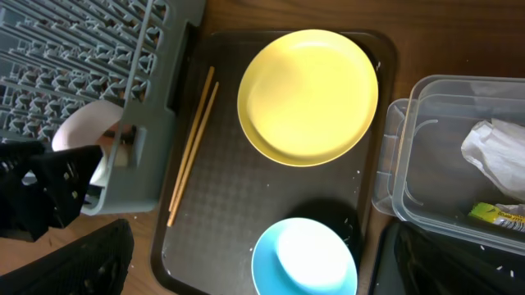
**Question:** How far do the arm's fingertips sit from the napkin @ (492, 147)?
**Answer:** The Euclidean distance from the gripper fingertips to the napkin @ (492, 147) is 11.9 in.

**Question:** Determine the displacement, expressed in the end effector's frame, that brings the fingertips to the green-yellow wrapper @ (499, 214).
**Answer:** In the end effector's own frame, reaching the green-yellow wrapper @ (499, 214) takes a move of 9.3 in to the right, 3.9 in down and 5.5 in forward.

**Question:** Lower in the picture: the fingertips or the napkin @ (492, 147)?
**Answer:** The fingertips are lower in the picture.

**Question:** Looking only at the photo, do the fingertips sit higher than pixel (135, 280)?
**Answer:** Yes.

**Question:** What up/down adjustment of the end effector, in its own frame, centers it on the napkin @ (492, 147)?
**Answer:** The gripper's vertical error to the napkin @ (492, 147), expressed in its own frame, is 1.7 in down.

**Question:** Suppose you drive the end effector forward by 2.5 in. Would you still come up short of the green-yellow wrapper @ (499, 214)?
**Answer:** Yes

